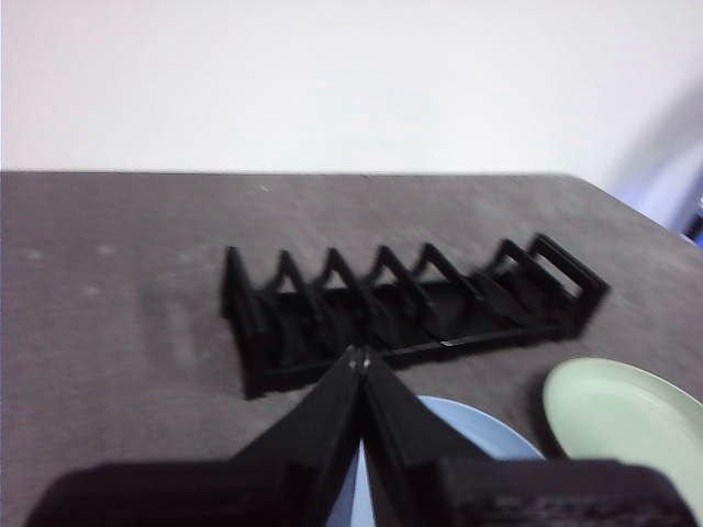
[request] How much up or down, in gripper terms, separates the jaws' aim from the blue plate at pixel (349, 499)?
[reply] 1.4 centimeters down
